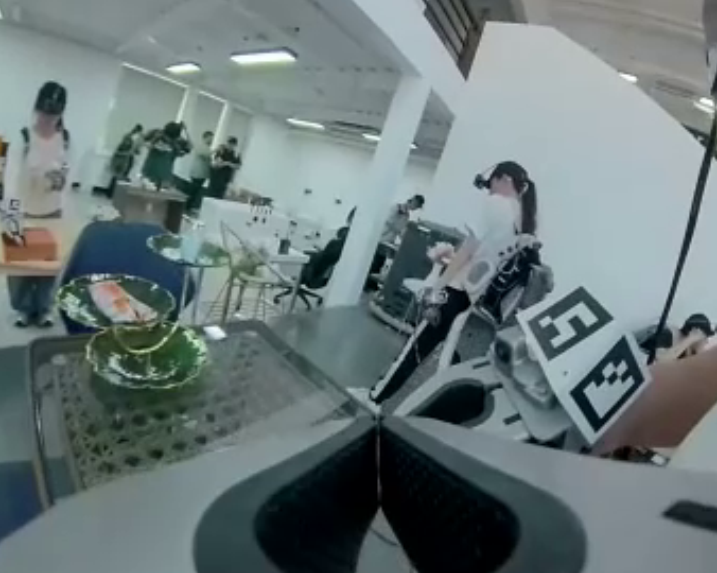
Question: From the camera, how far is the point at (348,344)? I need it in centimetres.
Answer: 261 centimetres

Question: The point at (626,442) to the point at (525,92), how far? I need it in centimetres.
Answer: 383 centimetres

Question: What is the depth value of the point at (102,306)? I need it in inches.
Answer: 18 inches

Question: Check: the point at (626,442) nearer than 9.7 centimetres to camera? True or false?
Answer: false

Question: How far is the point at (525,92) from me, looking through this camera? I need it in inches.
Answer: 113 inches

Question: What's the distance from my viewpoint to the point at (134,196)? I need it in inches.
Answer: 125 inches

